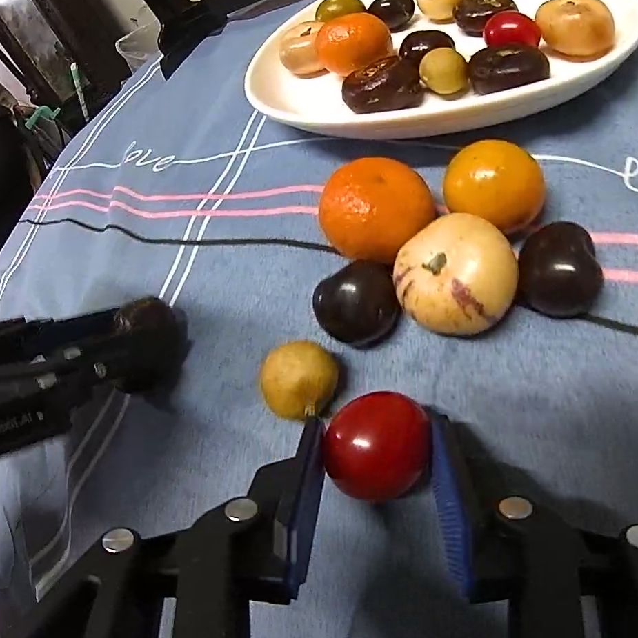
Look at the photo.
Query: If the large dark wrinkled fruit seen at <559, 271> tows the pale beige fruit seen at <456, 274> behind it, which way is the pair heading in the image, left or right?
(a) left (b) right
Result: b
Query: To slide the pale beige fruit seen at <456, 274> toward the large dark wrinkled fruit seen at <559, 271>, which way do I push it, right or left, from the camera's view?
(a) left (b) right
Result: b
